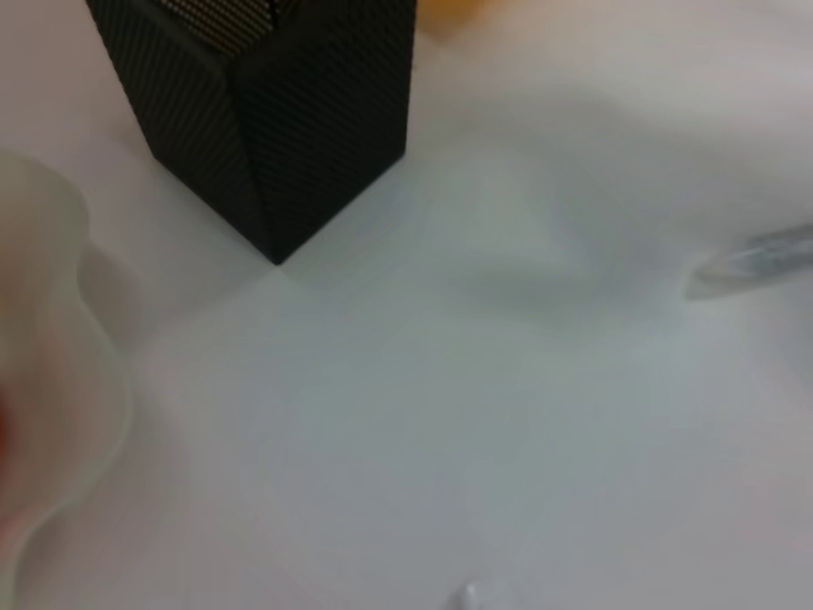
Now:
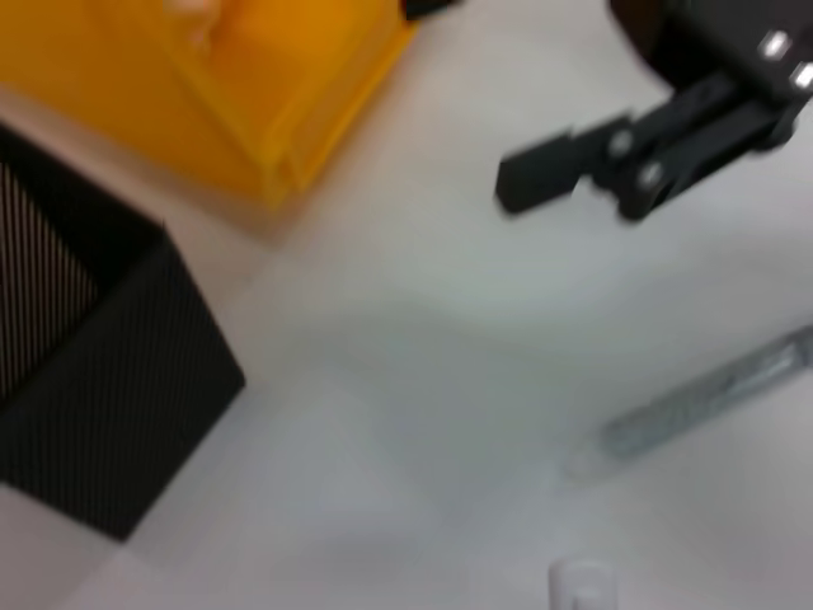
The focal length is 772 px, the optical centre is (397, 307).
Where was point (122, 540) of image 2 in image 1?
[281, 263]
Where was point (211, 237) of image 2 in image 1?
hidden
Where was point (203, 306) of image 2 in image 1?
[414, 31]
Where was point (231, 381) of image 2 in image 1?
[399, 143]
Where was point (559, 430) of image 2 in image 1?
[696, 244]
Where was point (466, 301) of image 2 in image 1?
[621, 119]
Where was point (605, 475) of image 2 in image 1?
[734, 289]
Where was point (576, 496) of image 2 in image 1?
[704, 302]
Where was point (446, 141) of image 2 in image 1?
out of view
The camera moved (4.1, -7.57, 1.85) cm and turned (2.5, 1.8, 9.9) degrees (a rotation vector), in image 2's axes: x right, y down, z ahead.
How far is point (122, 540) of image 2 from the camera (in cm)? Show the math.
Match in image 1: (281, 263)
Lens distortion: small
Without the rotation = (281, 263) rotated by (-2.5, -1.8, -9.9) degrees = (253, 319)
Parallax in y = 319 - 540 = -221 px
Pixels from centre = 319 - 307 = 12 px
Depth = (focal length * move down - pixels from centre * move ahead) / parallax = (772 * (-7.57) - 12 * 1.85) / (-221) = (-5844.04 - 22.2) / (-221) = -5866.24 / (-221) = 26.5 cm
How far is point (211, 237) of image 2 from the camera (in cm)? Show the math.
Match in image 1: hidden, so can't triangulate
Depth ≈ 32.3 cm
